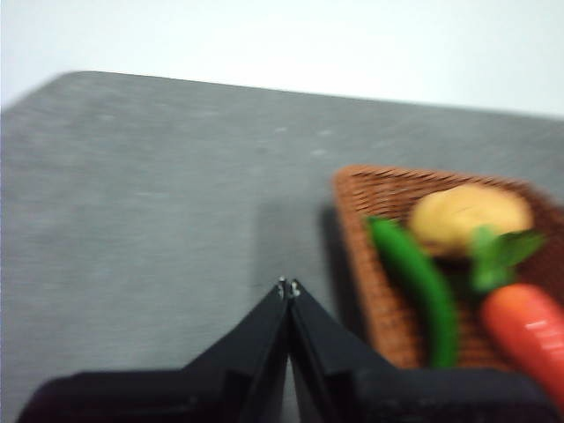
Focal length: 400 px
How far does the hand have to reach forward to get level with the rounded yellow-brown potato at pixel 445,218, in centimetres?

About 17.3 centimetres, forward only.

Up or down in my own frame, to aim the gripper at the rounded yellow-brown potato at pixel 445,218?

Move down.

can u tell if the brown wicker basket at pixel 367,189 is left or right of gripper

Pretty sure it's right.

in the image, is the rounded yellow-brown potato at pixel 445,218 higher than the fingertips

Yes.

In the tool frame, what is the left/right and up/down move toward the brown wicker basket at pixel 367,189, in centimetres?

You'd move 7.0 centimetres right and 3.5 centimetres down.

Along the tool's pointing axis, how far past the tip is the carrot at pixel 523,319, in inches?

The carrot at pixel 523,319: 3.7 inches.

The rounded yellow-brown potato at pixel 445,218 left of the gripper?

no

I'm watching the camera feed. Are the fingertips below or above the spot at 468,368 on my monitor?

The fingertips appear above the spot at 468,368 in the image.

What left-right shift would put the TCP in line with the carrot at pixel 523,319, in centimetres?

I'd say 14.6 centimetres right.

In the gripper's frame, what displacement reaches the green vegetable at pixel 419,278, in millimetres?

It's 91 millimetres right, 68 millimetres down and 129 millimetres forward in the gripper's frame.

